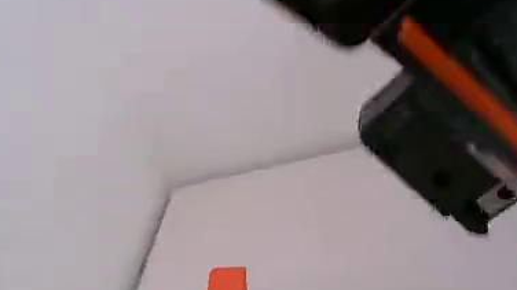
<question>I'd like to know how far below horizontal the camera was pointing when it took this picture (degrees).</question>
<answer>24 deg</answer>
